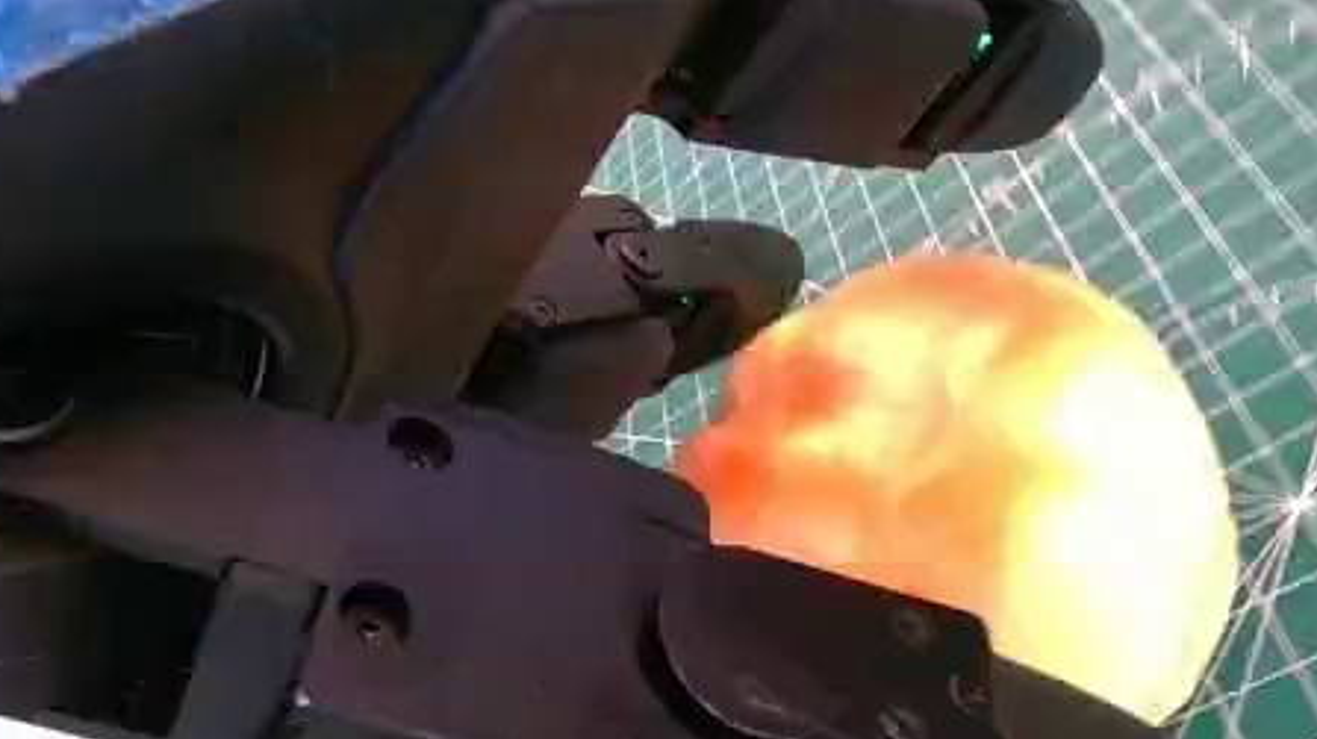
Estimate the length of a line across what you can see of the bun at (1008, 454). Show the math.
Physical span: about 6.5 cm
Edge pixels: (748, 344), (1239, 552)
Apparent span = sqrt((1239 - 748)^2 + (552 - 344)^2) = 533 px
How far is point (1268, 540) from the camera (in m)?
0.15
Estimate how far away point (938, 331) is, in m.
0.14
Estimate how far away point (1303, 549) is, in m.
0.14
